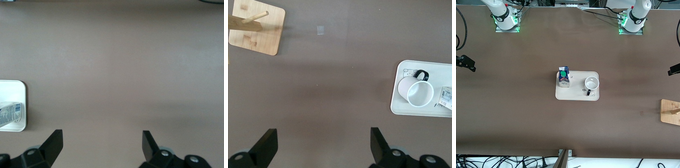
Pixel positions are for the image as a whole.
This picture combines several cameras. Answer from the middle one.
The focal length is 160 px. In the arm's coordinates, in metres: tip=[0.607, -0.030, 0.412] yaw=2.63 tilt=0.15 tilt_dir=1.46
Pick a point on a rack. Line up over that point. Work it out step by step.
Rack: pixel (256, 25)
Going straight down, the gripper lands at: (325, 63)
Error right in the image ≈ -0.204 m
Error up in the image ≈ 0.131 m
Image right, in the arm's axes = (cos(yaw), sin(yaw)) = (cos(2.63), sin(2.63)) = (-0.872, 0.490)
Image up, in the arm's axes = (-sin(yaw), cos(yaw)) = (-0.490, -0.872)
Move = error right × image right + error up × image up = -0.204 × (-0.872, 0.490) + 0.131 × (-0.490, -0.872) = (0.114, -0.214) m
New position = tip + move = (0.607, -0.030) + (0.114, -0.214) = (0.721, -0.244) m
Distance to move = √(0.114² + (-0.214)²) = 0.242 m
Already lined up (within 0.02 m)? 0.242 ≥ 0.02, so no
